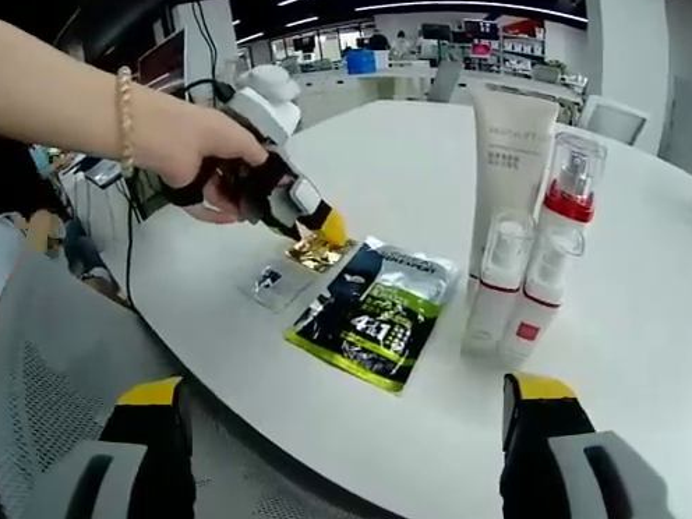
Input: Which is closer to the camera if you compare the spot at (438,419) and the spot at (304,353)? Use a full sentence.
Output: Of the spot at (304,353) and the spot at (438,419), the one nearer the lens is the spot at (438,419).
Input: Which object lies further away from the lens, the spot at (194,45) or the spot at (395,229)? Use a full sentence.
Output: Of the spot at (194,45) and the spot at (395,229), the one sitting further away is the spot at (194,45).
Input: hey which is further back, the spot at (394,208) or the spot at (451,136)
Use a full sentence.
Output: Of the pair the spot at (394,208) and the spot at (451,136), the one farther out is the spot at (451,136).
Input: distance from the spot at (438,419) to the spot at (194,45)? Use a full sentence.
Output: Going straight from the spot at (438,419) to the spot at (194,45) covers 4.514 m.
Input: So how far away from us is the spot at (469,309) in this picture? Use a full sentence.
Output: In this image, the depth of the spot at (469,309) is roughly 0.251 m.
